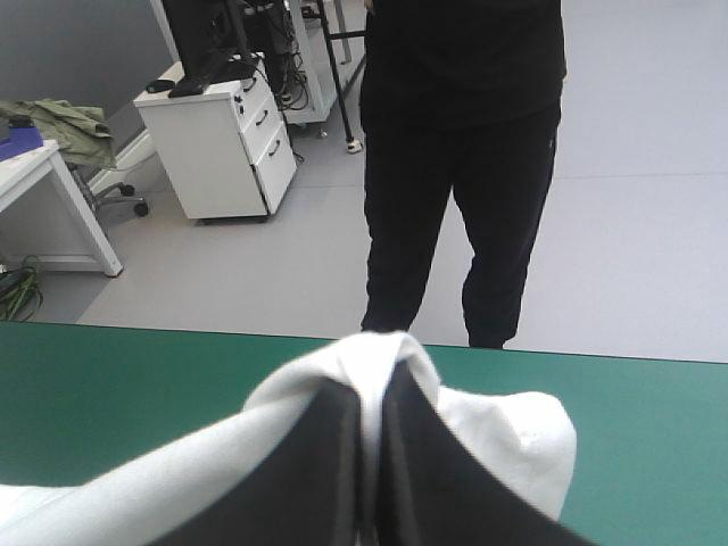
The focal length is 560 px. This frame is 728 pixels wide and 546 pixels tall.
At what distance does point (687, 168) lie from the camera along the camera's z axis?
2151mm

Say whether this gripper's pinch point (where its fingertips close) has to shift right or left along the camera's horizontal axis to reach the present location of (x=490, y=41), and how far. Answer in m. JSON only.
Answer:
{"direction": "right", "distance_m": 0.191}

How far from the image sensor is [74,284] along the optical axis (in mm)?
2333

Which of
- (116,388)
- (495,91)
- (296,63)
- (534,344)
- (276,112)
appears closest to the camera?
(116,388)

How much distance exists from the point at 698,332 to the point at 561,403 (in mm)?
1180

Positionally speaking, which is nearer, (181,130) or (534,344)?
(534,344)

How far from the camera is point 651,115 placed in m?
2.52

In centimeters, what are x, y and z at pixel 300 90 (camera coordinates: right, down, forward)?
(-31.9, -80.6, 290.5)

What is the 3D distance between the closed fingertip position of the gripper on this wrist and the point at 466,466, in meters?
0.05

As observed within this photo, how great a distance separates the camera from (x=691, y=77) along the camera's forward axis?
274.2cm

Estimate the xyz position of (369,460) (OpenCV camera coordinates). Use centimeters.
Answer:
(0.1, 3.6, 9.4)

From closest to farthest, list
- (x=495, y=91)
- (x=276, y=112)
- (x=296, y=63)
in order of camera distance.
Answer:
(x=495, y=91) < (x=276, y=112) < (x=296, y=63)

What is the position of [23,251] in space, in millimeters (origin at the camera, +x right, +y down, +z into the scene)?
(-1431, 23, 2393)

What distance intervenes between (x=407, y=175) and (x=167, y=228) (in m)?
1.80

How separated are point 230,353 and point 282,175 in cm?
182.1

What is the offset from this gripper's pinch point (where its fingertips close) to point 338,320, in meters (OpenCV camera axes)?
(-0.082, 0.213, 1.745)

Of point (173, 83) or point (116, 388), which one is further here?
point (173, 83)

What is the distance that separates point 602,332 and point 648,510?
3.887ft

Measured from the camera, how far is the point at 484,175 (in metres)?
1.03

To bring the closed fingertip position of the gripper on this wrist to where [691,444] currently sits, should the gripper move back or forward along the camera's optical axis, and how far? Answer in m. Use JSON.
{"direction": "forward", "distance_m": 0.404}

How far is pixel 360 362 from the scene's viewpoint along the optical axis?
0.11 metres

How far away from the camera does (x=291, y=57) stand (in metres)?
2.82

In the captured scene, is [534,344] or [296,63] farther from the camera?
[296,63]

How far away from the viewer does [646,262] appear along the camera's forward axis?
5.864 ft

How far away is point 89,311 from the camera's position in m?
2.17

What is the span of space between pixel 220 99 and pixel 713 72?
7.716 feet

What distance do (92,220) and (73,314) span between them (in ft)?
1.21
